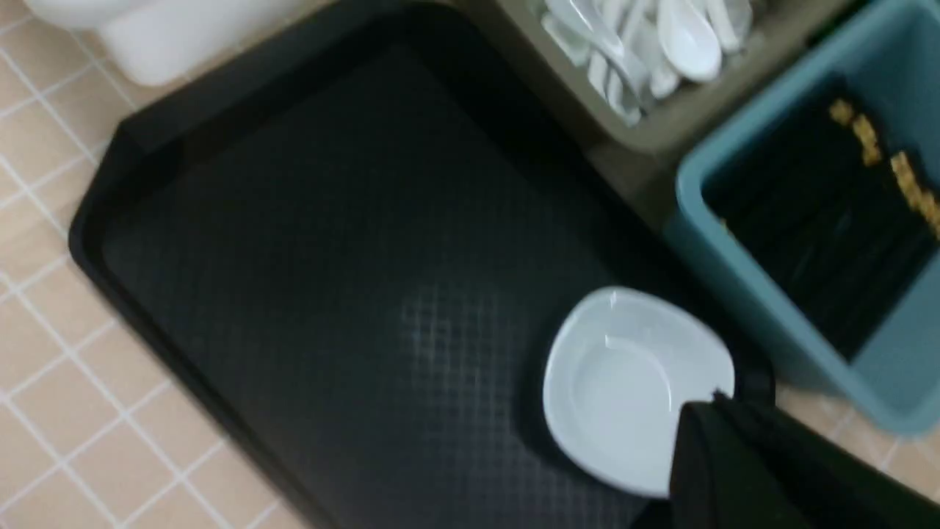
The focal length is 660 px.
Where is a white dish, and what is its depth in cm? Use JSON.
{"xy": [637, 357], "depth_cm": 45.3}
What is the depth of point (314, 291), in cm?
41.5
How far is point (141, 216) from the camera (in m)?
0.396
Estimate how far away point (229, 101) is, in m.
0.400
